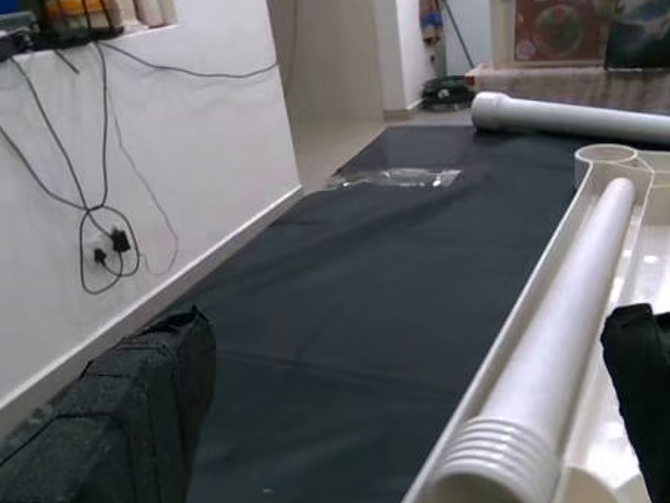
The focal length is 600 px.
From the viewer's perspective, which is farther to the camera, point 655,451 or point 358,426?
point 358,426

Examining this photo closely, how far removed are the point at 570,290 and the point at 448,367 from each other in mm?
77

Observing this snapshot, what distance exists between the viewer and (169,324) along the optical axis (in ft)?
0.32

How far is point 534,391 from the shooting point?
22.1cm

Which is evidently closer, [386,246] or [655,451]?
[655,451]

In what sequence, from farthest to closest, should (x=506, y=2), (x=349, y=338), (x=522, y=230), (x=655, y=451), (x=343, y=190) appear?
1. (x=506, y=2)
2. (x=343, y=190)
3. (x=522, y=230)
4. (x=349, y=338)
5. (x=655, y=451)

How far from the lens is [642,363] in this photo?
87mm

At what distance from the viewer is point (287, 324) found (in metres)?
0.40

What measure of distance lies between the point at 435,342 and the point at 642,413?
10.42 inches

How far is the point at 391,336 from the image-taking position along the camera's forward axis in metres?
0.36

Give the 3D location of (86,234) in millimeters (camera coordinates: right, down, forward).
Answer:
(-655, -44, 1612)

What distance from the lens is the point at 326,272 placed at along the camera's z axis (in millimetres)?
453

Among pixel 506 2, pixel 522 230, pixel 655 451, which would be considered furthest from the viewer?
pixel 506 2

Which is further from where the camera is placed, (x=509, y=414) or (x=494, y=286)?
(x=494, y=286)

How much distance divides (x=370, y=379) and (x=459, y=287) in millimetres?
109

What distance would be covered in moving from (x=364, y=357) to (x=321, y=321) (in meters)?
0.05

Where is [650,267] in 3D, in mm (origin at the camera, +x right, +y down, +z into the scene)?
(189, 9, 348)

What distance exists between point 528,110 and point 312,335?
1.505 ft

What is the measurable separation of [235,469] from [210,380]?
0.663 ft

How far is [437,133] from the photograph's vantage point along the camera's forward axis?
2.509 feet

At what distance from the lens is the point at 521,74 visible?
1.08 metres

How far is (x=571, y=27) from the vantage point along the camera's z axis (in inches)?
40.75

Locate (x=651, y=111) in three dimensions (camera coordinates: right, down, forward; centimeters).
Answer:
(53.0, -23.4, 98.1)
